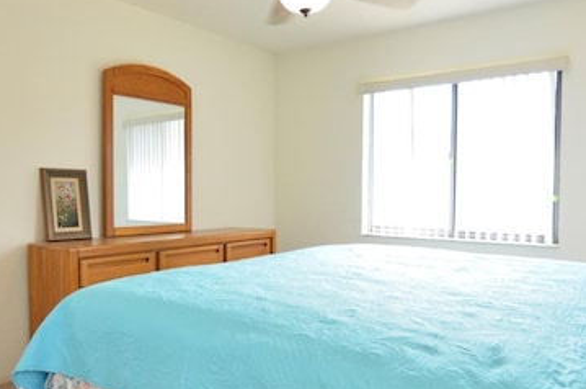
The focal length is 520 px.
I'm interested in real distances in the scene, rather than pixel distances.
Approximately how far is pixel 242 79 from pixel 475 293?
3381 millimetres

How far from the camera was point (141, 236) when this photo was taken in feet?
12.1

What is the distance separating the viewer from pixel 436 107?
416cm

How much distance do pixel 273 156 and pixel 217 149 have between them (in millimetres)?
728

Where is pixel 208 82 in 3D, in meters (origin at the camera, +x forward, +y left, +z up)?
(4.35, 0.72, 0.93)

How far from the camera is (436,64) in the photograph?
13.3 feet

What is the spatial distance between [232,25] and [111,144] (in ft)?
4.56

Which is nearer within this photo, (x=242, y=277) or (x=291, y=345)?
(x=291, y=345)

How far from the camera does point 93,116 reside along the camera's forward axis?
11.5 feet

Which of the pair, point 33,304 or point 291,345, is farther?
point 33,304

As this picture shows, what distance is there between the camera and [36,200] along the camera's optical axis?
10.5 ft

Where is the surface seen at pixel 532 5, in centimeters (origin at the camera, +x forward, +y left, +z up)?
(366, -165, 129)

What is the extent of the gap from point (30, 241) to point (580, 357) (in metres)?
3.04

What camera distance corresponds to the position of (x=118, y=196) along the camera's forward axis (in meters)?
3.62

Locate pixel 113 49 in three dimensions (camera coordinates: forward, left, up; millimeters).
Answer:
(3619, 1257, 1005)

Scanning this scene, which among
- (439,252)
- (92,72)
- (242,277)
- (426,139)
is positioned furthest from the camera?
(426,139)

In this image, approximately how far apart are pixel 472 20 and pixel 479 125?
762 millimetres

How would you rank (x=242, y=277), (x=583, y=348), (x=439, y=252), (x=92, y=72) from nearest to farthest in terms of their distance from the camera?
1. (x=583, y=348)
2. (x=242, y=277)
3. (x=439, y=252)
4. (x=92, y=72)

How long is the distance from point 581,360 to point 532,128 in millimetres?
2955

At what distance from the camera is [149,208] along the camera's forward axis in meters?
3.85

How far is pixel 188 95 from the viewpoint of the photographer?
4149 mm

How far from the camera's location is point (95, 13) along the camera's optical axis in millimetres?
3496

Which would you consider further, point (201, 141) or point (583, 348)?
point (201, 141)
